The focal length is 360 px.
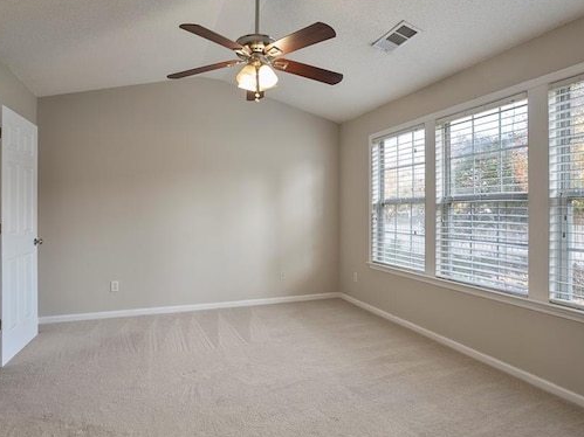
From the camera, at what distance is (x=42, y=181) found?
3.90 metres

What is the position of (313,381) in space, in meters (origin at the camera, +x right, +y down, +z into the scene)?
(0.15, 1.20, 2.66)

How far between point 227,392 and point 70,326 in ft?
7.74

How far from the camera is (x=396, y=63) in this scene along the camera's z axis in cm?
326

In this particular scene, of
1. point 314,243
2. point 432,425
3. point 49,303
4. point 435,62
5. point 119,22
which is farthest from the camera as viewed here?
point 314,243

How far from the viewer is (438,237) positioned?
3.51 meters

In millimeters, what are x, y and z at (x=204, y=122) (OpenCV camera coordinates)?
(-1119, -1233, 4511)

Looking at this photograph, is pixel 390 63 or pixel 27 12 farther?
pixel 390 63

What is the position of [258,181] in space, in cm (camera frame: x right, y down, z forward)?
(-46, -50, 479)

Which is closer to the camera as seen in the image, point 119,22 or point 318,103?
point 119,22

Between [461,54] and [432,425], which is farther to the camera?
[461,54]

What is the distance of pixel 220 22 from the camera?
9.98ft

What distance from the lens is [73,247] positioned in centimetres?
402

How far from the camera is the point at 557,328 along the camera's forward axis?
2.49m

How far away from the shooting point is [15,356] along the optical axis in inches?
119

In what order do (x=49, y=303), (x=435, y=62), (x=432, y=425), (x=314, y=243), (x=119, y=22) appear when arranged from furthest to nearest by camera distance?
(x=314, y=243) > (x=49, y=303) > (x=435, y=62) > (x=119, y=22) > (x=432, y=425)

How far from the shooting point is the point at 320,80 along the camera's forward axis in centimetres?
232

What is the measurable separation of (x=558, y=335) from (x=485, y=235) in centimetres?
89

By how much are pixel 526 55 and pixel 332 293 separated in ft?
11.9

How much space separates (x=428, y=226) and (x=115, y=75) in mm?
3602

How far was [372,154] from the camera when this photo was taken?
4502 millimetres

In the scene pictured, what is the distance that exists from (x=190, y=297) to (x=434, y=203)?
3057 millimetres

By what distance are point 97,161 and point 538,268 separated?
441 centimetres
